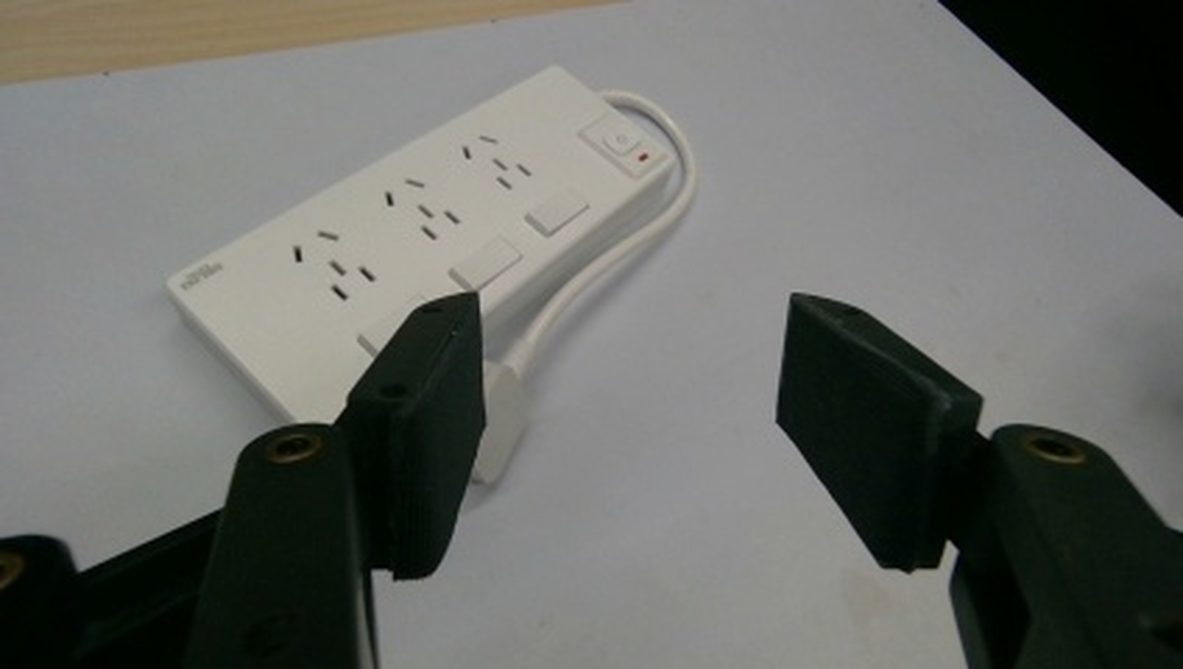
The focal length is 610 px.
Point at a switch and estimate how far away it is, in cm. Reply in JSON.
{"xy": [609, 140], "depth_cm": 29.1}
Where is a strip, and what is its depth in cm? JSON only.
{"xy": [419, 238], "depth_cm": 24.2}
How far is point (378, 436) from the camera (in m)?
0.075
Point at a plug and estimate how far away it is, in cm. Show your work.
Location: (500, 419)
Edges: (496, 479), (508, 366)
Span in the image = √((508 − 496)² + (479 − 366)²) = 114 px
Real span ≈ 4.3 cm
Distance = focal length × real span ÷ span in the image = 610 × 4.3 ÷ 114 = 23.0 cm
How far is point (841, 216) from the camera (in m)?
0.344
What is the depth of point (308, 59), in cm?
30.9
